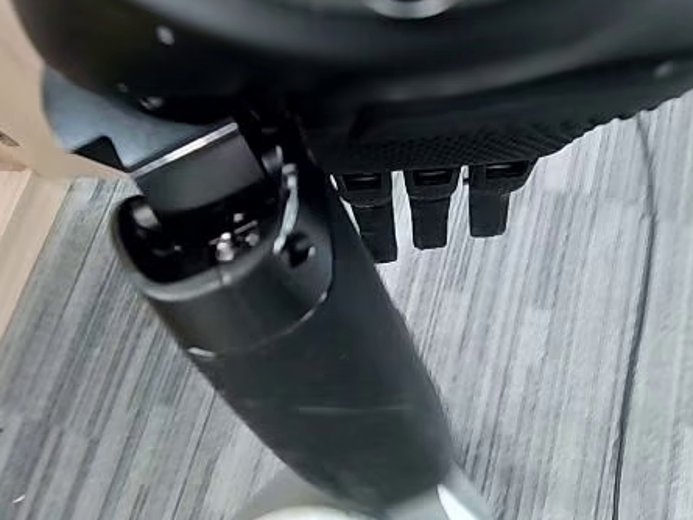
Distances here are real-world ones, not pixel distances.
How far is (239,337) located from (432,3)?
0.05m

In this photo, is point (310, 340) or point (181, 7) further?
point (310, 340)

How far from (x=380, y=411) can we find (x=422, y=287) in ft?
1.78

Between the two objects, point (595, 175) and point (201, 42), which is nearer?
point (201, 42)

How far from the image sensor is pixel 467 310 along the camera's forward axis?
601 mm

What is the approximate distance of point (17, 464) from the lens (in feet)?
2.12

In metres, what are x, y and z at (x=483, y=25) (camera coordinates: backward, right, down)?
(-0.050, 0.014, -0.024)

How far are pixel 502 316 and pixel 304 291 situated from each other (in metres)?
0.56

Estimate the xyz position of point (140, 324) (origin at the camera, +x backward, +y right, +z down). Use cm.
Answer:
(-67.7, -28.8, 9.2)

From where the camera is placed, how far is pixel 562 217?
0.62 metres

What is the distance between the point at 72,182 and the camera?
748 millimetres

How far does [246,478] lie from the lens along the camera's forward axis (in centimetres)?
58.1

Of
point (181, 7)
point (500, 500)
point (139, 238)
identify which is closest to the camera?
point (181, 7)

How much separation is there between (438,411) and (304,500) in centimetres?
3.8

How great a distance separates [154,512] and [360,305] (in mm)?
648

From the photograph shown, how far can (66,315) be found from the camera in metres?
0.71

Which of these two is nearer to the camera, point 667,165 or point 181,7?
point 181,7

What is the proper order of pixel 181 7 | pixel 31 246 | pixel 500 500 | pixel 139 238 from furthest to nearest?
1. pixel 31 246
2. pixel 500 500
3. pixel 139 238
4. pixel 181 7

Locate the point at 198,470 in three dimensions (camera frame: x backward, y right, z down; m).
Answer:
(-0.596, -0.189, 0.270)

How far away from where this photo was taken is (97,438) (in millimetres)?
636

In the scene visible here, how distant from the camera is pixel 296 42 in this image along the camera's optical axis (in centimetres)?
5.0

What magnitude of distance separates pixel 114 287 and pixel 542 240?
60.4cm

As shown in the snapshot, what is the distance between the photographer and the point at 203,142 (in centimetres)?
6.3
